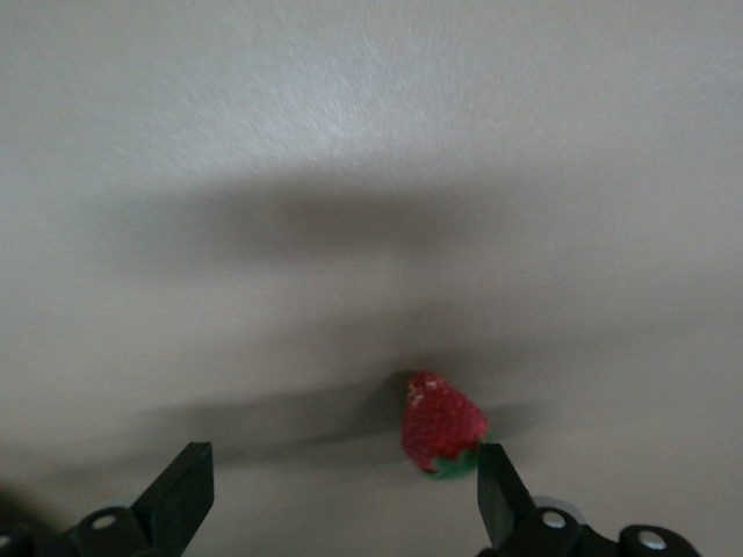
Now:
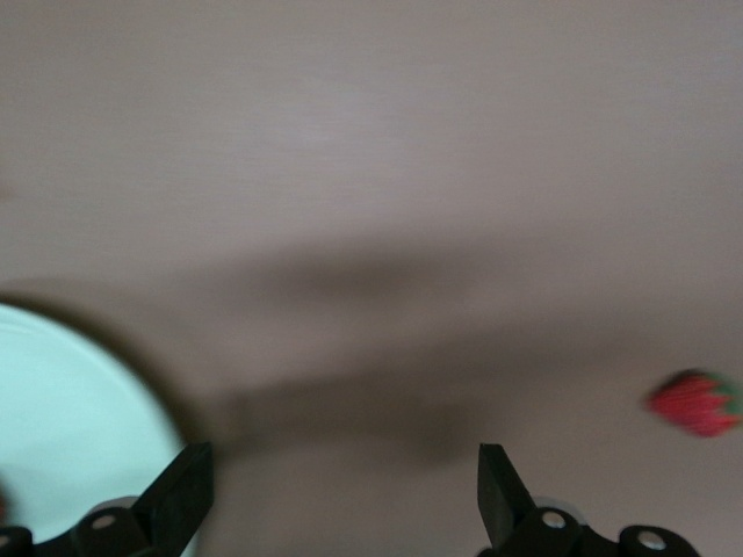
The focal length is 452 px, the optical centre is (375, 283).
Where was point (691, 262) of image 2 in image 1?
[725, 422]
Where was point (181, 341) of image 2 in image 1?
[82, 507]
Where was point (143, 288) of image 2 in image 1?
[27, 446]
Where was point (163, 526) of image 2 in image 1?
on the gripper
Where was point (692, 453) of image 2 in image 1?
out of view
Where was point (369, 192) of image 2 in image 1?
[322, 337]
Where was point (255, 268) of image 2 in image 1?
[175, 424]
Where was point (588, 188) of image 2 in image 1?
[605, 336]
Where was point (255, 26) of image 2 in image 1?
[166, 118]
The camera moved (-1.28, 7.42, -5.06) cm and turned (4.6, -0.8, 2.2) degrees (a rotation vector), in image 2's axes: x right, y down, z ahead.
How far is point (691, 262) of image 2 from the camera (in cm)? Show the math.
Match in image 1: (725, 422)
Lens distortion: small
Without the rotation = (725, 422) rotated by (-4.6, 0.8, -2.2) degrees = (751, 450)
Shift in y = 450 - 262 = 188 px
Pixels from centre = 450 - 283 = 167 px
Depth = (focal length * move down - pixels from centre * move ahead) / shift = (452 * 7.42 - 167 * (-5.06)) / 188 = (3353.84 - (-845.02)) / 188 = 4198.86 / 188 = 22.3 cm
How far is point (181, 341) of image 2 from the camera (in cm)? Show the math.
Match in image 1: (82, 507)
Lens distortion: small
Without the rotation = (82, 507) rotated by (-4.6, 0.8, -2.2) degrees = (88, 563)
Shift in y = 563 - 341 = 222 px
Pixels from centre = 563 - 283 = 280 px
Depth = (focal length * move down - pixels from centre * move ahead) / shift = (452 * 7.42 - 280 * (-5.06)) / 222 = (3353.84 - (-1416.8)) / 222 = 4770.64 / 222 = 21.5 cm
